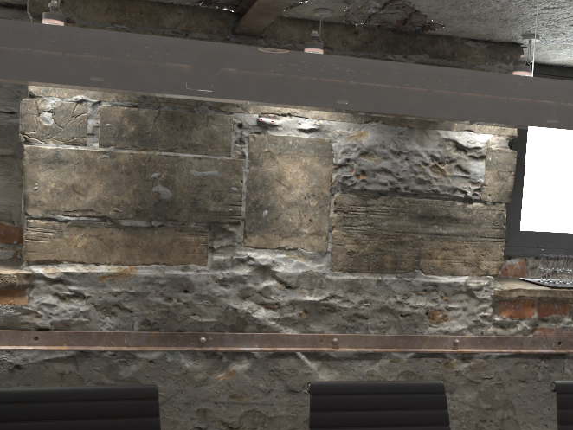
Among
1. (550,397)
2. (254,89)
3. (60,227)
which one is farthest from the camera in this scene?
(550,397)

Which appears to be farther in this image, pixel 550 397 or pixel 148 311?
pixel 550 397

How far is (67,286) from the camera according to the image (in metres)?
3.00

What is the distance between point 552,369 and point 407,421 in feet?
4.34

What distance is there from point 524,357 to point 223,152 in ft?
5.42

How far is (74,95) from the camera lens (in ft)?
9.76

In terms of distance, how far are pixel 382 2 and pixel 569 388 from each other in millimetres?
1555

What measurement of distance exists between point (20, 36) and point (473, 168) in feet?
7.56

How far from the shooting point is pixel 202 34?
3078 mm

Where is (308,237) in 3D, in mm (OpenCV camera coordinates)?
(93, 95, 3216)

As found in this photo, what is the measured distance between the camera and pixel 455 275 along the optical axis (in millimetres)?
3378

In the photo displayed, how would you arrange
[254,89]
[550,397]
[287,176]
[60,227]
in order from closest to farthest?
1. [254,89]
2. [60,227]
3. [287,176]
4. [550,397]

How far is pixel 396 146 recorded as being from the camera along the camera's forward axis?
3.27 meters

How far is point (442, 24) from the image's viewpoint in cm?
311

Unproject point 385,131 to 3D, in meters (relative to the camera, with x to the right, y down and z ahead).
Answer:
(0.42, -0.35, 3.27)

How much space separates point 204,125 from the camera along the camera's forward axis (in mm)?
3097

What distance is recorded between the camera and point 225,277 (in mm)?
3130

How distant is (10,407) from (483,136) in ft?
7.31

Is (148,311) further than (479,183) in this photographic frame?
No

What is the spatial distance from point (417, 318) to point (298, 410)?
2.14 feet

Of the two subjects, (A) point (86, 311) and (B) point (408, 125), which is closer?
(A) point (86, 311)

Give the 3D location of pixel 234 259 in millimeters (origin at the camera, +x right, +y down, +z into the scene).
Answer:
(-214, 181, 3140)

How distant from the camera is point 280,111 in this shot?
3.16 metres
